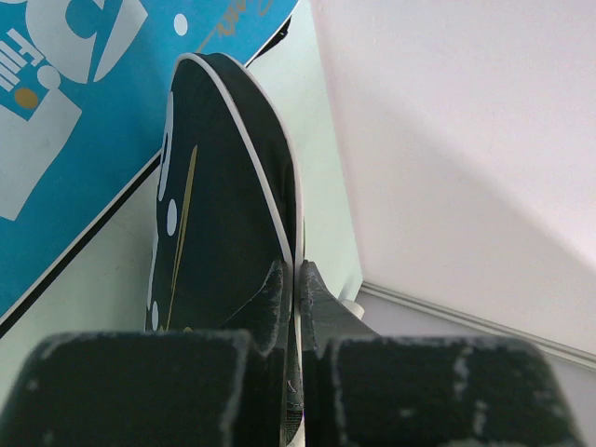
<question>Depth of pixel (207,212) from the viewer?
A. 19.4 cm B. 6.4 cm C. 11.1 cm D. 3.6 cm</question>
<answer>A. 19.4 cm</answer>
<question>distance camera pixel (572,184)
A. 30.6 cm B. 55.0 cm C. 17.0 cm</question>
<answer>B. 55.0 cm</answer>
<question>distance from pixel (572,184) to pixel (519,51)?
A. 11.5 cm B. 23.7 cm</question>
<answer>B. 23.7 cm</answer>
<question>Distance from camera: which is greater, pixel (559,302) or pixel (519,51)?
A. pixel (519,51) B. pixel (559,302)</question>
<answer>B. pixel (559,302)</answer>
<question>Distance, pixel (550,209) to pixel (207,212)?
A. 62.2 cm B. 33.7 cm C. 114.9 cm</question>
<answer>A. 62.2 cm</answer>
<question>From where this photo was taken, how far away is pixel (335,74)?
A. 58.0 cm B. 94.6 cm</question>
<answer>A. 58.0 cm</answer>
